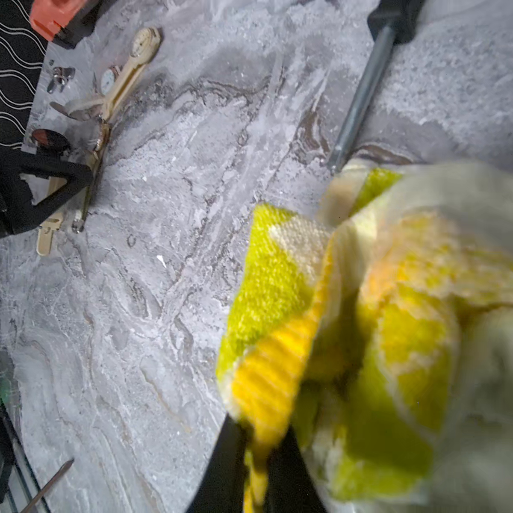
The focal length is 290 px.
Scanning the gripper left-to-right across the camera view, does it line up with the black-handled screwdriver at (393, 20) before or after crossing where it is now?
after
Which answer, left or right, is the mistaken side of the gripper where the black-handled screwdriver at (393, 20) sits in the camera view?
left
